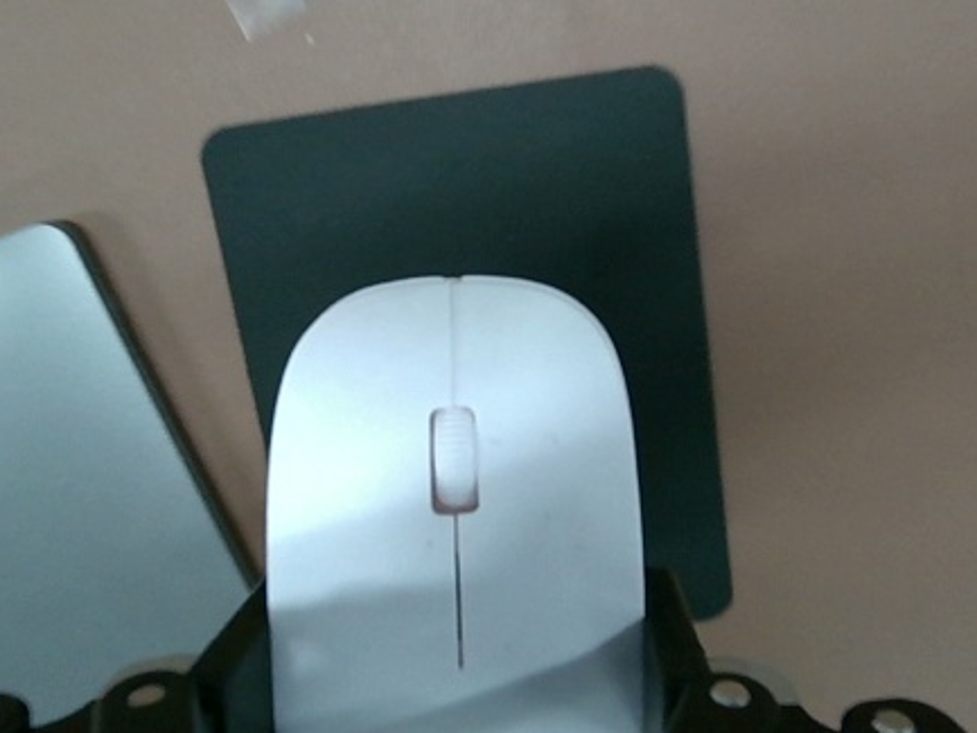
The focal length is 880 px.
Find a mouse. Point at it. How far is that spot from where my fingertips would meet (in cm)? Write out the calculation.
Where the fingertips would meet: pixel (468, 608), depth ≈ 16.4 cm
Mouse: pixel (454, 510), depth ≈ 13.4 cm
Forward = object depth − fingertip depth = 13.4 − 16.4 = -3.0 cm
Right of the fingertips ≈ 0.0 cm
Down from the fingertips ≈ -2.7 cm
Distance = √(forward² + right² + down²) = √((-3.0)² + 0.0² + (-2.7)²) = 4.0 cm
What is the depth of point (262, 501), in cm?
31.8
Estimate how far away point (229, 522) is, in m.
0.32
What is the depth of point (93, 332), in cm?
29.4
